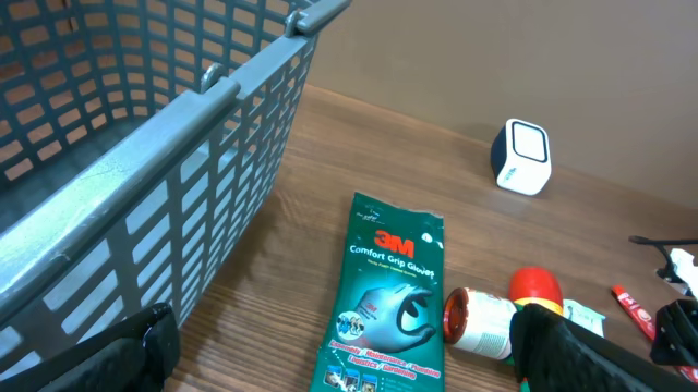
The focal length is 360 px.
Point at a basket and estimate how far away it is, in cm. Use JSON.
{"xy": [144, 137], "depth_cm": 11.4}
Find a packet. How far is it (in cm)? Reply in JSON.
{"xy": [382, 348], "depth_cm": 35.8}
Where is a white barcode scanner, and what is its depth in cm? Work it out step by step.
Location: (519, 157)
Edges: (492, 148), (549, 165)
Size in the image = √((549 − 492)² + (165 − 148)²) = 59 px
Actual size ≈ 10.6 cm
Depth = focal length × actual size ÷ size in the image = 360 × 10.6 ÷ 59 = 64.7 cm
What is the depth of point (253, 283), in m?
0.392
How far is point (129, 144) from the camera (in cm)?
11.0
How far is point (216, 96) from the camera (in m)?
0.139
